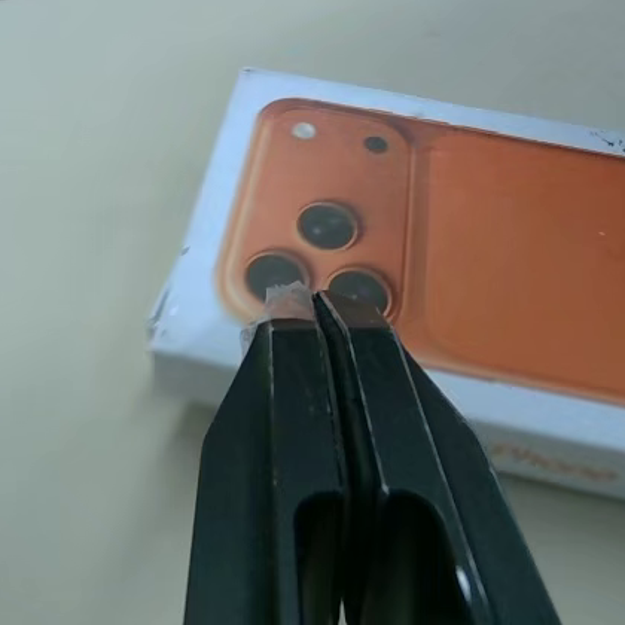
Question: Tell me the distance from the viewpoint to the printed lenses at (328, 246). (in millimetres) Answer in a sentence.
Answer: The camera sees the printed lenses at (328, 246) at a depth of 139 mm.

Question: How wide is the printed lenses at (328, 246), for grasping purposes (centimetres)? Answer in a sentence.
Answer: The breadth of the printed lenses at (328, 246) is about 1.4 cm.

